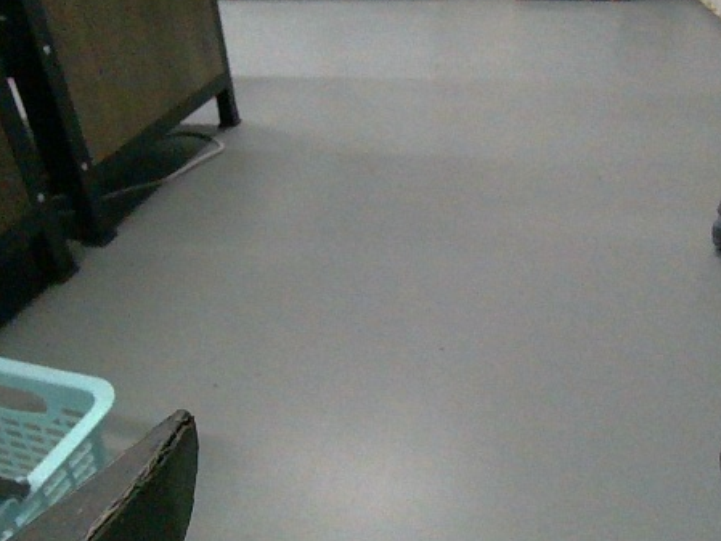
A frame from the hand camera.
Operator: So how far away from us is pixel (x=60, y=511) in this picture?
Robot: Somewhere near 7.6 cm.
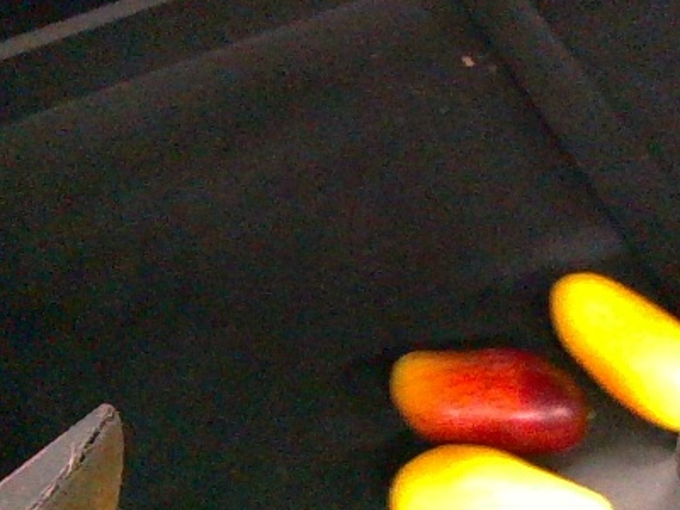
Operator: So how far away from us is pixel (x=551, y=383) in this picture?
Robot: Somewhere near 41.2 cm.
